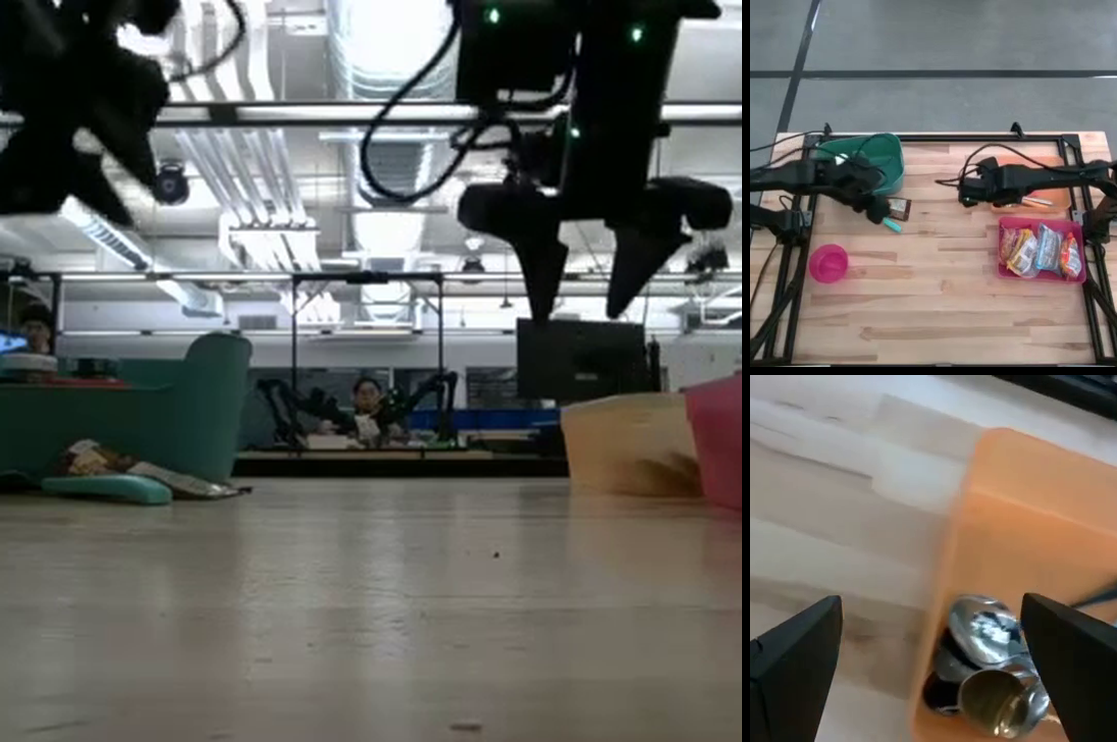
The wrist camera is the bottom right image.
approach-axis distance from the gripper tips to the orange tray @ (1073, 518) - 6.6 in.
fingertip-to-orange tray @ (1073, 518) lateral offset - Right: 4.9 in.
